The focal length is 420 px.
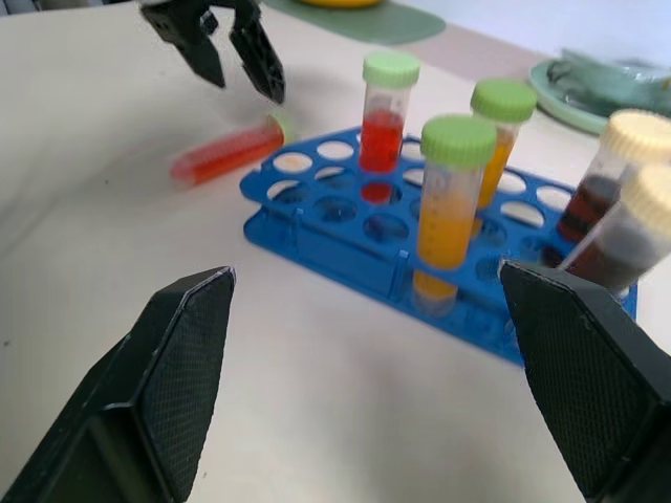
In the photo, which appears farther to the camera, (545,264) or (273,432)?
(545,264)

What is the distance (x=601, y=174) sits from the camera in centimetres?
22.5

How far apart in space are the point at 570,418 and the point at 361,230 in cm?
17.8

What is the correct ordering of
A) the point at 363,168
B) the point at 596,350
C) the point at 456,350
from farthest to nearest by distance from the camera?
the point at 363,168 → the point at 456,350 → the point at 596,350

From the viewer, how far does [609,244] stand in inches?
7.05

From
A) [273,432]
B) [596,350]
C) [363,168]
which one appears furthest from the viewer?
[363,168]

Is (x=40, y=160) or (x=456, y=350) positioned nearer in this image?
(x=456, y=350)

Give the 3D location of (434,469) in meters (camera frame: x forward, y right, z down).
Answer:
(0.189, 0.048, 0.101)

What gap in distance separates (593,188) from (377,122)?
0.132 meters

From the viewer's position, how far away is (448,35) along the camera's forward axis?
651 mm

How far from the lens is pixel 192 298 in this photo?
74 mm

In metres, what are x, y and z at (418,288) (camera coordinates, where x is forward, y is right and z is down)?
(0.242, 0.052, 0.022)

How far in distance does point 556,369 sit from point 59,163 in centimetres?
38.8

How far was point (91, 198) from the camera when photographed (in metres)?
0.313

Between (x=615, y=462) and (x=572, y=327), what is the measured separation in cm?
2.1

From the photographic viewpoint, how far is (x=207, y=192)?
1.076ft

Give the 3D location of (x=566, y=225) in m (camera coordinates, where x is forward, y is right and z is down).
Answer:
(0.253, 0.146, -0.015)

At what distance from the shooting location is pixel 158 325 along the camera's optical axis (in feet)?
0.218

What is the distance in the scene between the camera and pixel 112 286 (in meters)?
0.256

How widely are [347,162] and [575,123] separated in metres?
0.301

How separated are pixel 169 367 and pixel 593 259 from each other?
0.191m

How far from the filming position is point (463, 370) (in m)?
0.230
